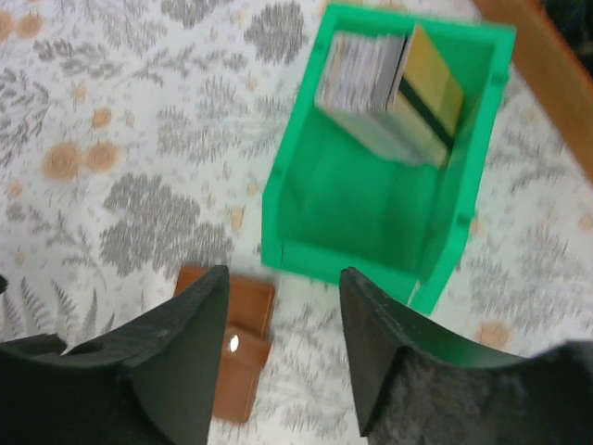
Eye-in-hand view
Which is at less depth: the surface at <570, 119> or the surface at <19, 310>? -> surface at <570, 119>
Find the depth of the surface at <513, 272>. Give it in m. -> 0.290
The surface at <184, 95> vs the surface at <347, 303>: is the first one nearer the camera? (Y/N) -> N
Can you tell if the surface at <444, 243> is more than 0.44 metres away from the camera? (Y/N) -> N
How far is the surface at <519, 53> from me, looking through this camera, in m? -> 0.307
